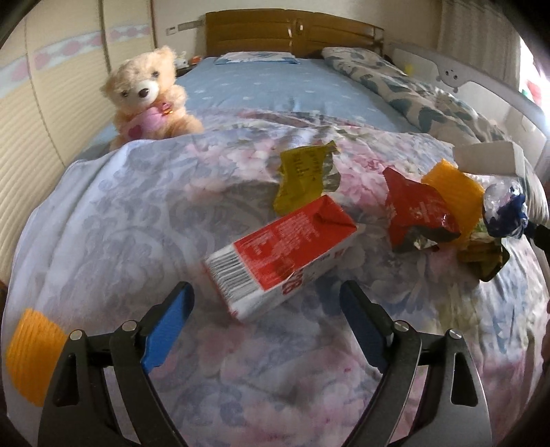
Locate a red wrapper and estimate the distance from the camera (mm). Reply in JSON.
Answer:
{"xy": [416, 214], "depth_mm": 137}

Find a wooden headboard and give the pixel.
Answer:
(292, 35)

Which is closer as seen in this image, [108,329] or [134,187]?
[108,329]

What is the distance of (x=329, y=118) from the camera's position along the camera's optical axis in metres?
0.473

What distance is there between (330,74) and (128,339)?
1497 millimetres

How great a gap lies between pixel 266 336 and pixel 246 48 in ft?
7.297

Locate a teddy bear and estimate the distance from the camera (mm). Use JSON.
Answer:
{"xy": [151, 93], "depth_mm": 251}

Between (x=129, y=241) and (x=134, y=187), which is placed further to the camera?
(x=134, y=187)

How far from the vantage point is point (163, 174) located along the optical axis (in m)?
0.228

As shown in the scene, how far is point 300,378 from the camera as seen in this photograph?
0.101m

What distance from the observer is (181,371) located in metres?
0.103

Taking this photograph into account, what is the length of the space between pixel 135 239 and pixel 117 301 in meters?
0.061

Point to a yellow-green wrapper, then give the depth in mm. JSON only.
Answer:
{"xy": [306, 175], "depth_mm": 162}

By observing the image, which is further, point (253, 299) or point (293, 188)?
point (293, 188)

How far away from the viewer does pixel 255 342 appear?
118 mm

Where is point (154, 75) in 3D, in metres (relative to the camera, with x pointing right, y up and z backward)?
(-0.178, 0.244, -0.244)

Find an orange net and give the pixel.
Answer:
[453, 189]

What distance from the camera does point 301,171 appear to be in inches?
6.44

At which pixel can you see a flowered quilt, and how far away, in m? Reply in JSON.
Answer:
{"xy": [121, 219], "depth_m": 0.186}

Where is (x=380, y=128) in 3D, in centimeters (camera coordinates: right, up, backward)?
(34.4, 29.2, -51.8)

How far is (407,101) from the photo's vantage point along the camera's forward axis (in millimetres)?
602

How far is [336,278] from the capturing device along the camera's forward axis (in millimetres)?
145

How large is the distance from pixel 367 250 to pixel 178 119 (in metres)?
0.366
